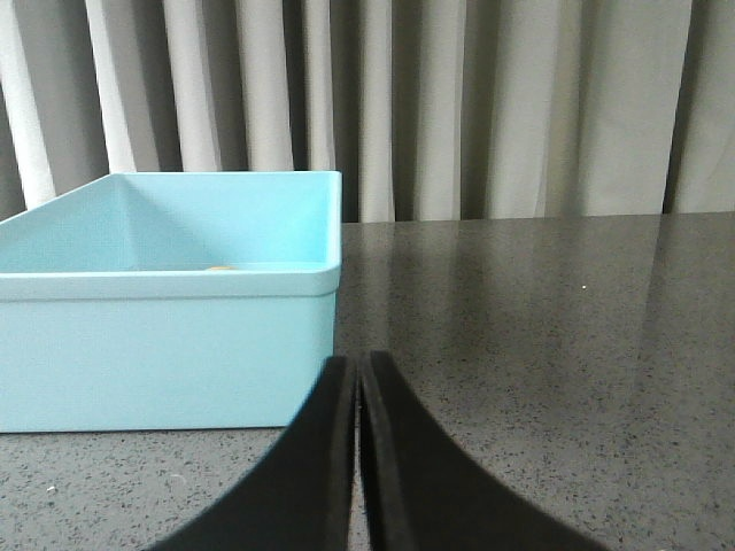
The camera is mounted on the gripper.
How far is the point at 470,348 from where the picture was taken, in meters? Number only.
0.425
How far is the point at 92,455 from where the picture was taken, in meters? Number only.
0.311
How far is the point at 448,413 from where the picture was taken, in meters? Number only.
0.345
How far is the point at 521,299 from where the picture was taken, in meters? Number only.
0.516
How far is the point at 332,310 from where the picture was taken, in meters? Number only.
0.310
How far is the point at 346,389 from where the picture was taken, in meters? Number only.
0.099
